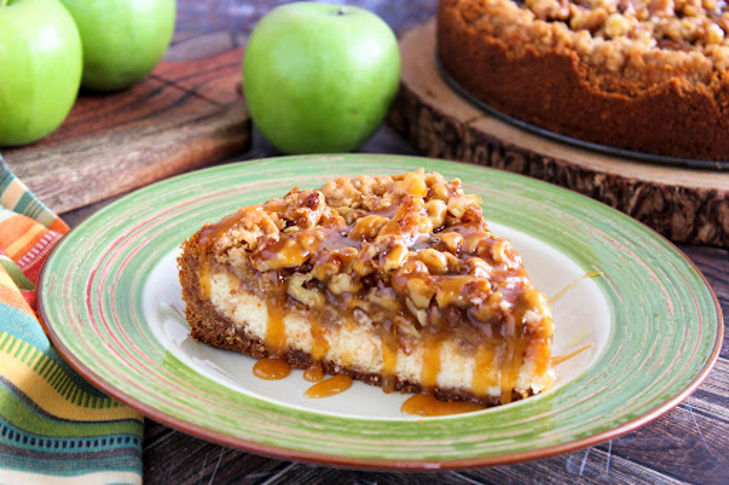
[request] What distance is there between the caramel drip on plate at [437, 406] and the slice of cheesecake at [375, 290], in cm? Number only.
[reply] 4.0
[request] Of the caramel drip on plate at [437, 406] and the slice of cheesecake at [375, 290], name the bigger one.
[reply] slice of cheesecake
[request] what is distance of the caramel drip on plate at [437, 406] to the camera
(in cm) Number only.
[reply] 36.8
